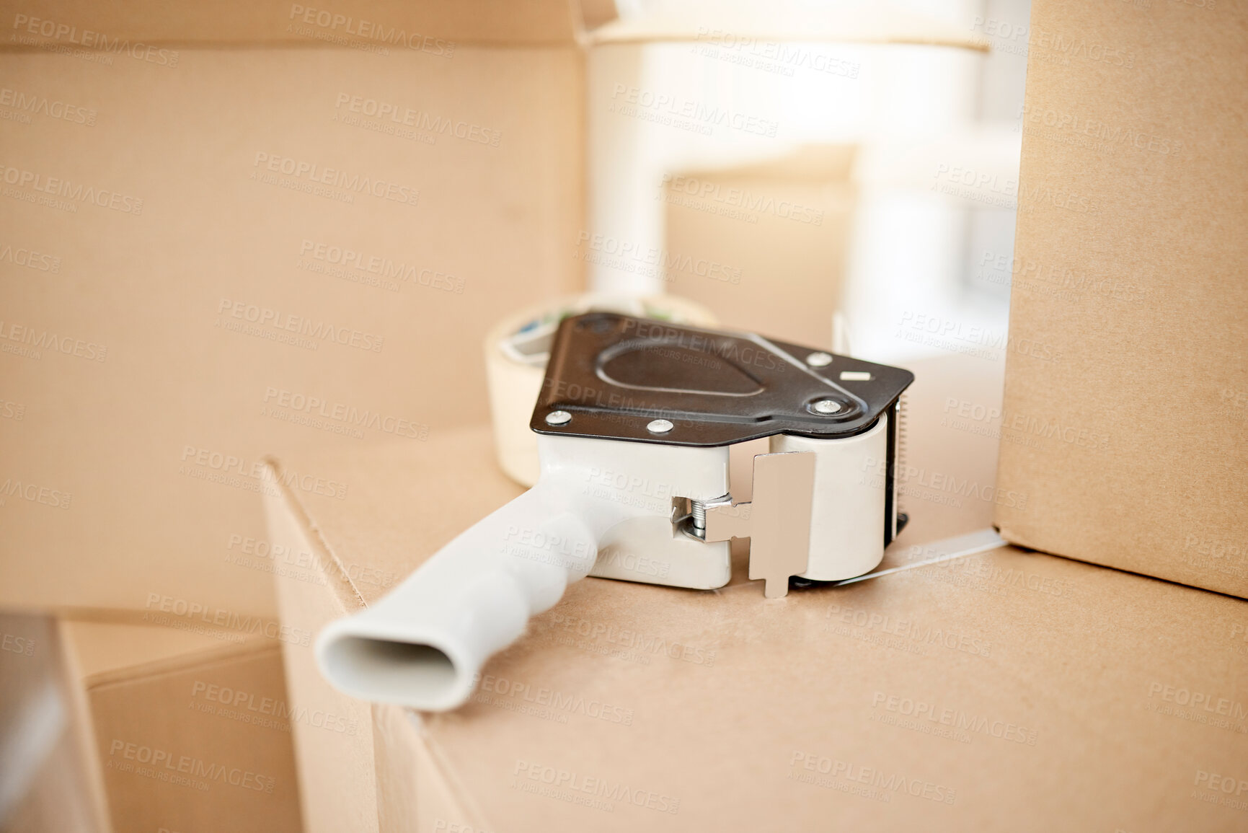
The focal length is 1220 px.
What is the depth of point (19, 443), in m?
0.520
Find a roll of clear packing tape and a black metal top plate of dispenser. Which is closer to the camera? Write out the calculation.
Roll of clear packing tape: at (530, 363), depth ≈ 44.2 cm
Black metal top plate of dispenser: at (701, 384), depth ≈ 38.9 cm
Compare the depths: 38.9 < 44.2
Closer to the camera: black metal top plate of dispenser
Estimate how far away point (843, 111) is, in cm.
57.8
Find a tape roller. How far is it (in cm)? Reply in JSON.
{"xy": [645, 496], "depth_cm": 36.4}
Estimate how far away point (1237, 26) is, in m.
0.331
